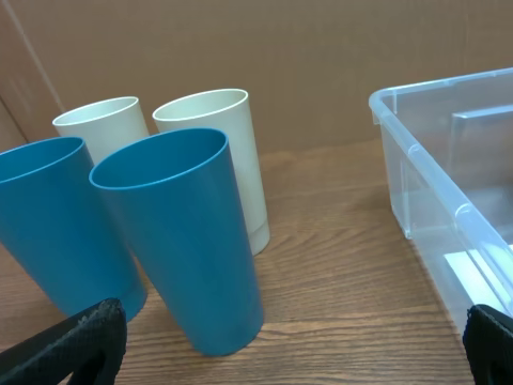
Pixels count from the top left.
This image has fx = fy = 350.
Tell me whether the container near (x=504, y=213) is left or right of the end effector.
right
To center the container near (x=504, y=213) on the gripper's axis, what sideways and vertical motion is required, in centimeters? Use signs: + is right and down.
22.1, 10.8
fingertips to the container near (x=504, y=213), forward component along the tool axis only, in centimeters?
25.1
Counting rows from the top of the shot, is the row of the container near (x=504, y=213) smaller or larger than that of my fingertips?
smaller
